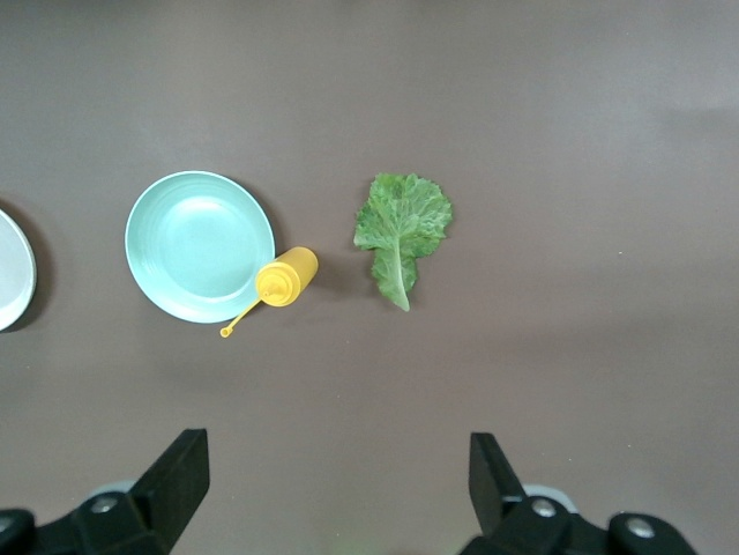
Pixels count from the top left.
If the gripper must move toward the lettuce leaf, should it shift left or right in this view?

Right.

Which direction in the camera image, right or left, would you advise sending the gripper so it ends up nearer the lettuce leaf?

Right.

